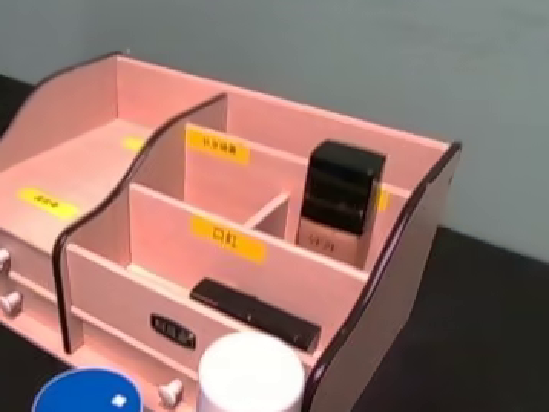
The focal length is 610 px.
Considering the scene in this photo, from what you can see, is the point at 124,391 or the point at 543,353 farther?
the point at 543,353

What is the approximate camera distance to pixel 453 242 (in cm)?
54.2

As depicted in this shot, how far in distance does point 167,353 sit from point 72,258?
7.7 cm

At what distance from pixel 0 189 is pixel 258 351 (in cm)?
26.8

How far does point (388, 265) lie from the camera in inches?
12.19

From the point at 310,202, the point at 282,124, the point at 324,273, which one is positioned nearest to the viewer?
the point at 324,273

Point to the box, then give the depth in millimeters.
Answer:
[374,300], 309 millimeters

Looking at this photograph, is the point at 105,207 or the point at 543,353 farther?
the point at 543,353

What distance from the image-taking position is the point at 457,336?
435 millimetres

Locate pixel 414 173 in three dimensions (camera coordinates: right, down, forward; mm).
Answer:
(87, -20, 395)

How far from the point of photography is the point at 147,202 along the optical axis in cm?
36.3

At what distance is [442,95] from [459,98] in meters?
0.014

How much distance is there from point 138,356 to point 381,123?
33.1 centimetres

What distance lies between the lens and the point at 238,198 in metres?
0.407

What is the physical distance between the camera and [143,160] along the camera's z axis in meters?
0.373

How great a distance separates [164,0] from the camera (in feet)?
2.086

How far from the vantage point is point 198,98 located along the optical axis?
456 millimetres

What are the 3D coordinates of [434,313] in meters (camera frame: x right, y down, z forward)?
(0.116, 0.079, 0.454)
